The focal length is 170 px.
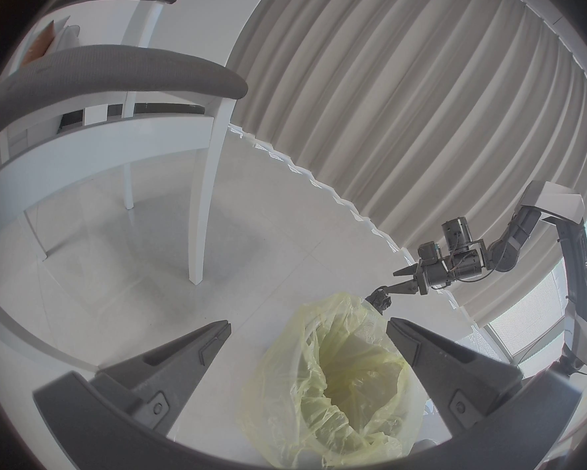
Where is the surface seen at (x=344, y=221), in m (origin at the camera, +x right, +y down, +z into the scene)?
(0.320, -0.086, 1.056)

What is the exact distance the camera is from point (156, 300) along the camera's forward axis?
335 mm

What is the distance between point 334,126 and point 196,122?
4.052ft

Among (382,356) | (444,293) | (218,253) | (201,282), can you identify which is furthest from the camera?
(444,293)

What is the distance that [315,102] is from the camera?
1.117 meters

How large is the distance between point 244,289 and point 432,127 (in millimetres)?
1340

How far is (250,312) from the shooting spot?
428mm

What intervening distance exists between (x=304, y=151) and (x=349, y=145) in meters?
0.346

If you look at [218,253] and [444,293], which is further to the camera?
[444,293]

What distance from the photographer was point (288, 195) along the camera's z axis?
96.9 centimetres

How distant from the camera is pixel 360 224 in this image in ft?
3.725

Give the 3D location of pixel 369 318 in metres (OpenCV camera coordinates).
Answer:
(0.137, 0.152, 0.274)

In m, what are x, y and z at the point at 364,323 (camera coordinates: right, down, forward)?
(0.128, 0.160, 0.273)

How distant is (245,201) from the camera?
75.4 centimetres

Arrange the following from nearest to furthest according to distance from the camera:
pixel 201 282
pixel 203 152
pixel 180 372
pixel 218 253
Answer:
pixel 180 372
pixel 203 152
pixel 201 282
pixel 218 253

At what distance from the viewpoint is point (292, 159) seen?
1333 millimetres

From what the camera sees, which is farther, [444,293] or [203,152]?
[444,293]

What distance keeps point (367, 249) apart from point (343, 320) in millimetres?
771

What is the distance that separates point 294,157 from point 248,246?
3.262 ft

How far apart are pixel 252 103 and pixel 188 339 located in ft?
5.798

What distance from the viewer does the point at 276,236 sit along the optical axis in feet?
2.247

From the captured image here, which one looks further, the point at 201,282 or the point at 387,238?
the point at 387,238

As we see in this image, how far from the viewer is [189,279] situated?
0.409 m
